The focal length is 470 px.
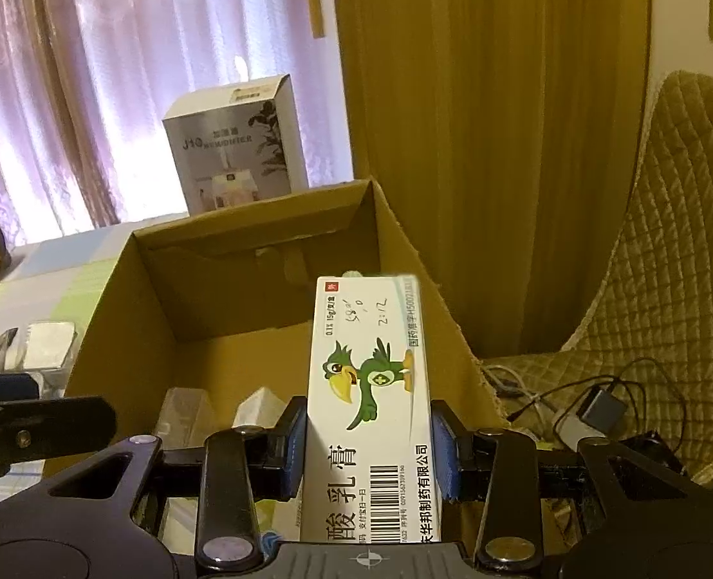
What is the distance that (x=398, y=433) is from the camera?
127mm

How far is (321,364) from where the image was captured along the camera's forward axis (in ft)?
0.472

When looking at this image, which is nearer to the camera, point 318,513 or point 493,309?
point 318,513

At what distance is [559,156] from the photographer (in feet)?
2.369

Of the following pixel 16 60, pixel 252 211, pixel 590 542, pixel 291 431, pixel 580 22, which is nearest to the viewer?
pixel 590 542

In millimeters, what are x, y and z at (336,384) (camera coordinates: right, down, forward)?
(-6, 28, 139)

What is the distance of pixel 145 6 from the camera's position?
1.187 metres

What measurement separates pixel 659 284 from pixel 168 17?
144.1cm

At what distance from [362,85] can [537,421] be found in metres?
0.556

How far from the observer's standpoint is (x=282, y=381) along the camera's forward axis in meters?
0.403

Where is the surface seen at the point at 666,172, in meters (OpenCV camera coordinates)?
(0.447, -0.172, 0.579)

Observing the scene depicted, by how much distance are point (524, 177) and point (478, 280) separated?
207 millimetres

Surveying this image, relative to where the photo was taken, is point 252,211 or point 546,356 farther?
point 546,356

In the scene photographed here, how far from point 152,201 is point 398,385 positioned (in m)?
1.600

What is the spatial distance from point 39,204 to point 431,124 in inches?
57.15

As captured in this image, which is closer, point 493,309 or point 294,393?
point 294,393

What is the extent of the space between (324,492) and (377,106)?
0.615 meters

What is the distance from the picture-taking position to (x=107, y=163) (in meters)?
1.396

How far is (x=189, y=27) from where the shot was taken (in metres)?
1.241

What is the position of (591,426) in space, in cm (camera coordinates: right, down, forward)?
(35.0, 20.4, 63.9)

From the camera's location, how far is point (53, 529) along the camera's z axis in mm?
53

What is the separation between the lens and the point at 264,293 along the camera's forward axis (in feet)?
1.418

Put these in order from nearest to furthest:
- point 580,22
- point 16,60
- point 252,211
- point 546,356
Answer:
point 252,211 → point 580,22 → point 546,356 → point 16,60
